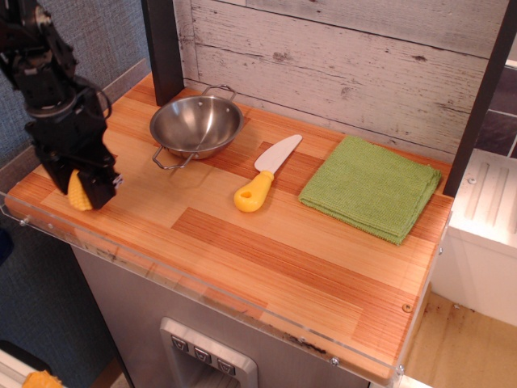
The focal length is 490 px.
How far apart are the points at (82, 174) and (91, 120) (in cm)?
4.6
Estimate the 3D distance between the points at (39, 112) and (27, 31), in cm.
7.9
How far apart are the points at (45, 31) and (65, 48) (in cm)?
3.9
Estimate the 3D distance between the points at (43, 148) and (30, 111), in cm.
6.7
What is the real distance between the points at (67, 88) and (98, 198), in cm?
9.8
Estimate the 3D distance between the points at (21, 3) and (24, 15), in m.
0.007
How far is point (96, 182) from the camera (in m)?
0.420
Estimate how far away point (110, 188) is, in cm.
45.2
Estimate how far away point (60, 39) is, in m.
0.365
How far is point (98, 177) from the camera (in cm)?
41.9
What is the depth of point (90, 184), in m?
0.417
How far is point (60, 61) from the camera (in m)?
0.358
